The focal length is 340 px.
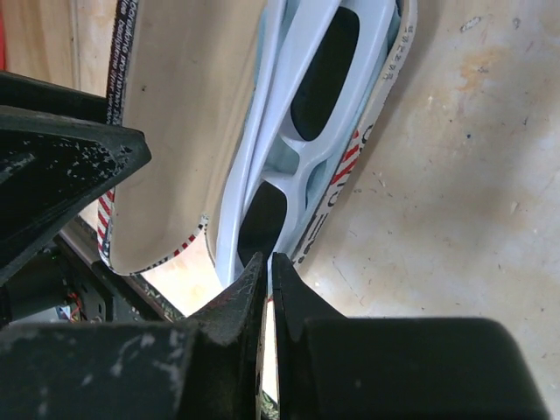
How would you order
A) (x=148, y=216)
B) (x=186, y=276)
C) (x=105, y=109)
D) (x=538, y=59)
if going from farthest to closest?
(x=186, y=276) → (x=148, y=216) → (x=105, y=109) → (x=538, y=59)

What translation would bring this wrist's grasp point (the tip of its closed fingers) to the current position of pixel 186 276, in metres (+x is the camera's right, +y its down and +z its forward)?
(-0.064, 0.027, 0.101)

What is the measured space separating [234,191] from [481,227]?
0.10 metres

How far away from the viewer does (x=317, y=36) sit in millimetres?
113

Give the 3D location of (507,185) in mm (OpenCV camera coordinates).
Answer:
(78, -9, 116)

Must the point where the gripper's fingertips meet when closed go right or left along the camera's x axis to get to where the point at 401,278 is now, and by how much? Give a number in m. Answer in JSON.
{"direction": "right", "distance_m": 0.056}

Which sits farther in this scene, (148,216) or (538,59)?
(148,216)

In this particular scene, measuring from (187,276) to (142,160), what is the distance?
0.14 metres

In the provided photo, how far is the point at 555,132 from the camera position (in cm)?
10.5

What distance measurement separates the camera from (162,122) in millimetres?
134

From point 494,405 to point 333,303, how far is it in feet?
0.47

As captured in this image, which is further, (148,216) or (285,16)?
(148,216)

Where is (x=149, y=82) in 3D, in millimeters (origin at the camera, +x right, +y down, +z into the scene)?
(-45, -45, 118)

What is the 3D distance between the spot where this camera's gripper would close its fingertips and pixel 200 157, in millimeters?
59

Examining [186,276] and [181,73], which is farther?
[186,276]

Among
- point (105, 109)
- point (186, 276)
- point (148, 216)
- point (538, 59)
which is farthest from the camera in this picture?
point (186, 276)

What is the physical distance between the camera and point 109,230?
14.0cm

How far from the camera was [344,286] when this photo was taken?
166 millimetres

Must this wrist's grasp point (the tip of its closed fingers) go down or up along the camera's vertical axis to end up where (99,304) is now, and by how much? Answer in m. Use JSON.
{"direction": "down", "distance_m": 0.073}

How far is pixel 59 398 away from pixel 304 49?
117mm

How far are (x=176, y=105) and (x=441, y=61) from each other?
0.329 ft

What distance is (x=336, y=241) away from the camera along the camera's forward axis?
163 mm

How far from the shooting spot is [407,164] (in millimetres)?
135

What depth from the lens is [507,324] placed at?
124 millimetres

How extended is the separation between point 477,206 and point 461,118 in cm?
3.2

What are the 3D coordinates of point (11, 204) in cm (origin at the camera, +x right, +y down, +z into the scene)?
(-7.8, -0.2, 9.8)

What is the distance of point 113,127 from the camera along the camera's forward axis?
0.11m
